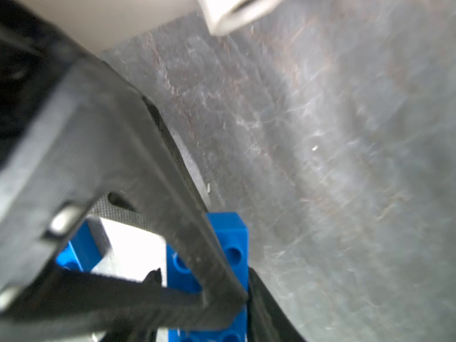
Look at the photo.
Operator: What's the image-vertical offset of the blue brick @ 233,233 from the gripper's line in the wrist camera (centimeters)?
Robot: Up: 3 centimetres
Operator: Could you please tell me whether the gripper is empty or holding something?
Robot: The gripper is holding something.
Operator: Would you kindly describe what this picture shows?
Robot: A black gripper holds a blue toy brick above a grey, marbled surface, with another blue piece at the left and part of a pale, rounded object at the top.
Operator: does the gripper need to shift left to line up with the blue brick @ 233,233
Robot: No
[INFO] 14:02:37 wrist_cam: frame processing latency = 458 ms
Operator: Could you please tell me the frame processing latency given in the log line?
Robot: The frame processing latency is 458 ms.
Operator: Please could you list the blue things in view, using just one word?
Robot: Bricks
